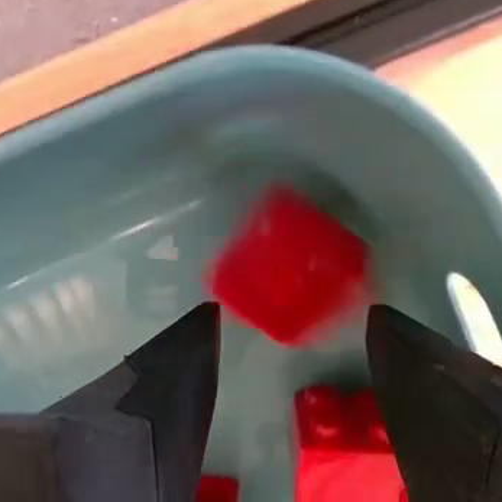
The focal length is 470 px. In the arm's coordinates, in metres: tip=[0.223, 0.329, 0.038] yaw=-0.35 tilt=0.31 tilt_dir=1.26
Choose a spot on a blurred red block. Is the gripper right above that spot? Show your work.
Blurred red block: at (288, 264)
Where the gripper would land: (288, 309)
Gap right in the picture ≈ 0.000 m
Gap up in the picture ≈ 0.013 m
Picture right, in the arm's axes = (cos(yaw), sin(yaw)) = (cos(-0.35), sin(-0.35)) = (0.939, -0.343)
Picture up, in the arm's axes = (-sin(yaw), cos(yaw)) = (0.343, 0.939)
Move = gap right × picture right + gap up × picture up = 0.000 × (0.939, -0.343) + 0.013 × (0.343, 0.939) = (0.004, 0.012) m
New position = tip + move = (0.223, 0.329) + (0.004, 0.012) = (0.227, 0.341) m
Length of the move = √(0.004² + 0.012²) = 0.013 m
Lined up (within 0.02 m)? 0.013 < 0.02, so yes
